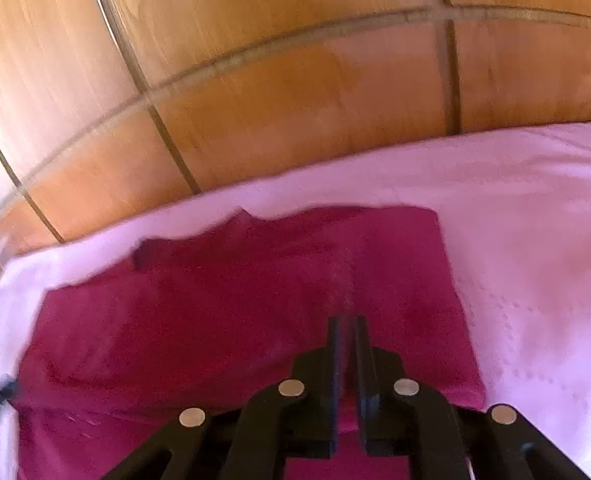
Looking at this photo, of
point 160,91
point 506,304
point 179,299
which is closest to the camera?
point 506,304

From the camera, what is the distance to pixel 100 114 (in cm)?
38.0

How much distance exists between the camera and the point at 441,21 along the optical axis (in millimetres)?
273

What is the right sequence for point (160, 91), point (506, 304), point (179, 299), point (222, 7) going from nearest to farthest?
point (506, 304) → point (179, 299) → point (222, 7) → point (160, 91)

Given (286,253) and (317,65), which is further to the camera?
(317,65)

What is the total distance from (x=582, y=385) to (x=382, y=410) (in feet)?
0.493

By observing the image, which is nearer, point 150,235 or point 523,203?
point 523,203

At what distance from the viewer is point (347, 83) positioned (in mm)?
347

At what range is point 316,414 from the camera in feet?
0.228

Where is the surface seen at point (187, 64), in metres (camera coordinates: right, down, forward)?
(-0.142, -0.218, 0.335)

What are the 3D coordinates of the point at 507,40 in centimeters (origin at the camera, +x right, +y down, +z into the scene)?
(25.2, -25.7, 26.7)

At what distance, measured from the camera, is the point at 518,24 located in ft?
0.808

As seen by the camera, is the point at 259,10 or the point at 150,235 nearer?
the point at 259,10

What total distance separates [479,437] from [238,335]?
0.154m

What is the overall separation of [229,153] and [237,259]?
23.8 cm

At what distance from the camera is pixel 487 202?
23.9 cm

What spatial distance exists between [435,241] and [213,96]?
12.82 inches

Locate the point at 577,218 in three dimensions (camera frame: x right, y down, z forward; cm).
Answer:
(23.9, -2.1, 18.9)

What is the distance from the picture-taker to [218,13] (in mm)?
289

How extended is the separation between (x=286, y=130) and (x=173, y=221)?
0.191 m

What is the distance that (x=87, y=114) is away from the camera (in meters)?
0.379

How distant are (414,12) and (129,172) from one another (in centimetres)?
46.3

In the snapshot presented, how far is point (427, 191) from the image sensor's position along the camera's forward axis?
0.274m
